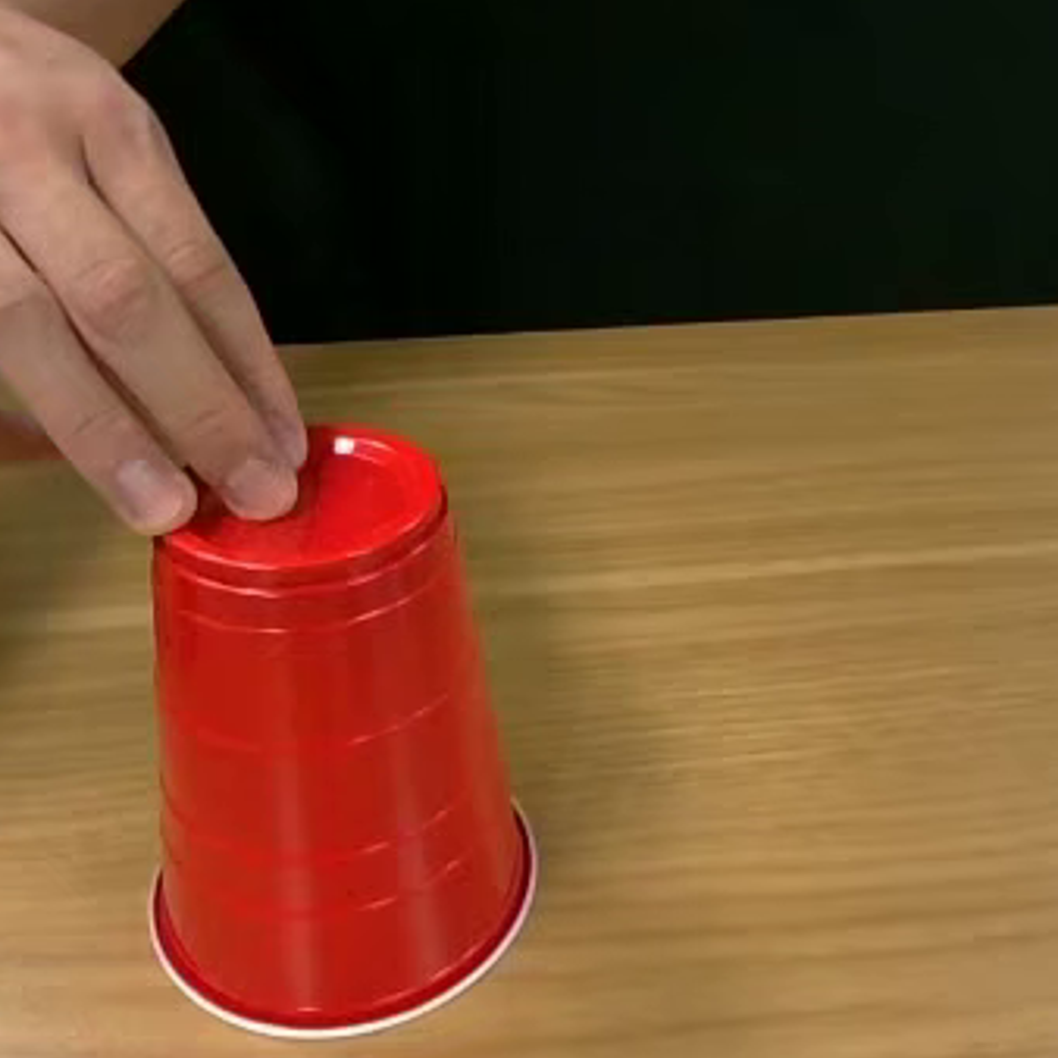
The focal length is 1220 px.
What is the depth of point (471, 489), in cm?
49.0
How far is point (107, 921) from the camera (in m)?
0.300
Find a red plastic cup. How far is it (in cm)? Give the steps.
Pixel: (342, 887)
Endpoints: (342, 430), (342, 1034)
Apparent size = 1034 - 430 = 604 px
Physical size ~ 13.6 cm
Depth = focal length * physical size / apparent size = 1220 * 13.6 / 604 = 27.5 cm
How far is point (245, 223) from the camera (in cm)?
65.0
